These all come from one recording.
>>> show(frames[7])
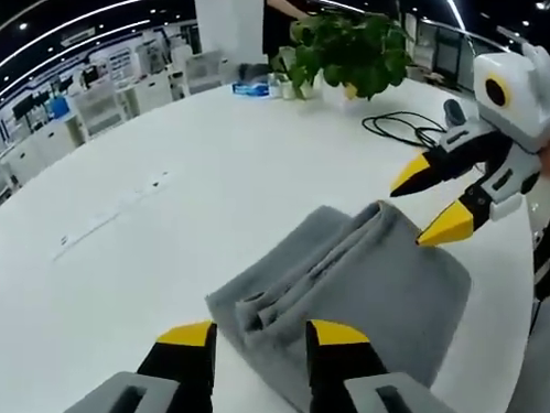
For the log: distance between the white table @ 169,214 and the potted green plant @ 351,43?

~541 mm

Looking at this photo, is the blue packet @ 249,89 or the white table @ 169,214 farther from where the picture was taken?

the blue packet

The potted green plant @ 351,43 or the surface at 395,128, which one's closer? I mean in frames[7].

the potted green plant @ 351,43

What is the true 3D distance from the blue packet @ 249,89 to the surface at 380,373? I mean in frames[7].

~864 mm

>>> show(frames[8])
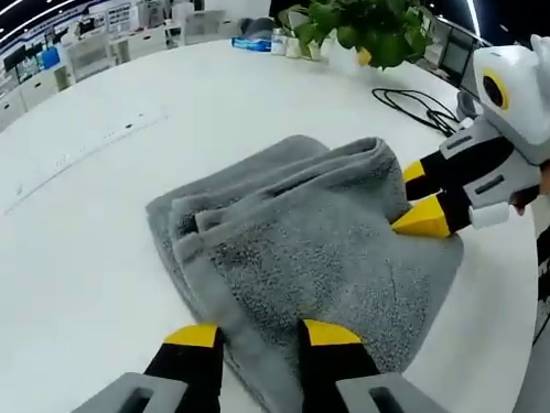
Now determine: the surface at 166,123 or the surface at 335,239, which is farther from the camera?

the surface at 166,123

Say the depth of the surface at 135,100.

~344 mm

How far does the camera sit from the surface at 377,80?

~550 mm

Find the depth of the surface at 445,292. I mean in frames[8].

~135 mm

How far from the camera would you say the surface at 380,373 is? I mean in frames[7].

~59 mm

